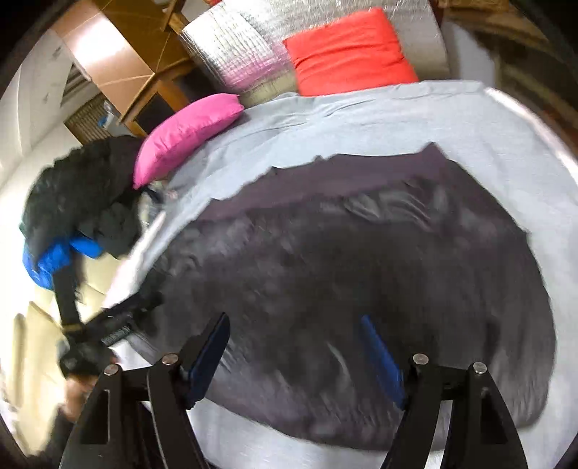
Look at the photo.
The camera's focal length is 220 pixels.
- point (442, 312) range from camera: 4.6 inches
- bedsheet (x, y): (361, 123)
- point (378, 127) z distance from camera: 13.1 inches
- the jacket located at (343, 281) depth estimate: 6.9 inches
